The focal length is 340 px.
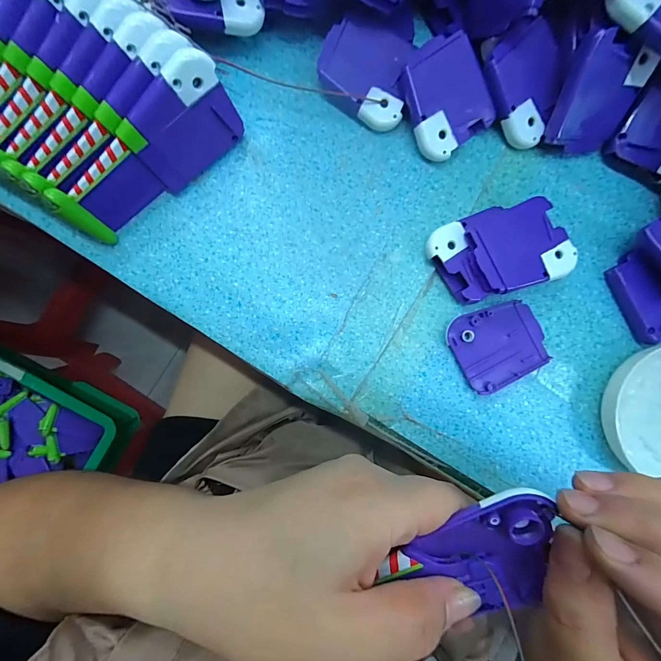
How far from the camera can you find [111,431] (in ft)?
1.460

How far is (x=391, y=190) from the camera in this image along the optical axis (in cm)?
22.9

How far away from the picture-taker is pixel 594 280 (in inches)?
9.08

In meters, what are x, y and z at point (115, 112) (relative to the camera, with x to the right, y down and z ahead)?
(-0.116, -0.118, 0.183)

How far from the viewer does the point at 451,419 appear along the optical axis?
226 mm

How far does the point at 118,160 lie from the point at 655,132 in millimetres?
330

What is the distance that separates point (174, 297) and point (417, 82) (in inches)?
8.06

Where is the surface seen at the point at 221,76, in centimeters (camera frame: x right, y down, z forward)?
(-7.2, -16.9, 22.4)

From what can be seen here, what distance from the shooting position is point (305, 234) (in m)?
0.227

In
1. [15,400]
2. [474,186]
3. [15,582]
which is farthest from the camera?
[15,400]

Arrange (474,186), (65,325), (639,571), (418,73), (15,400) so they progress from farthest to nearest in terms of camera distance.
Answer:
(65,325), (15,400), (474,186), (418,73), (639,571)

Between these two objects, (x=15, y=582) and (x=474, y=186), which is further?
(x=474, y=186)

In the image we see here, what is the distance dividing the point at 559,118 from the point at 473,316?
0.134 m

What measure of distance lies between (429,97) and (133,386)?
1.067 metres

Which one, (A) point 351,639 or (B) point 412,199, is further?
(B) point 412,199

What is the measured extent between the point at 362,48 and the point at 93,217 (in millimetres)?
197

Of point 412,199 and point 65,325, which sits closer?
point 412,199

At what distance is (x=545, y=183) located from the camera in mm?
232

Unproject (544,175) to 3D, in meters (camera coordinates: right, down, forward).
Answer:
(0.147, -0.106, 0.232)

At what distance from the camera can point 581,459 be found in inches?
8.92

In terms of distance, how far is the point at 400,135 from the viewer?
23.1 centimetres

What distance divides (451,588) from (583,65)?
0.277m

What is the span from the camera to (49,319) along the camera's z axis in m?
0.804
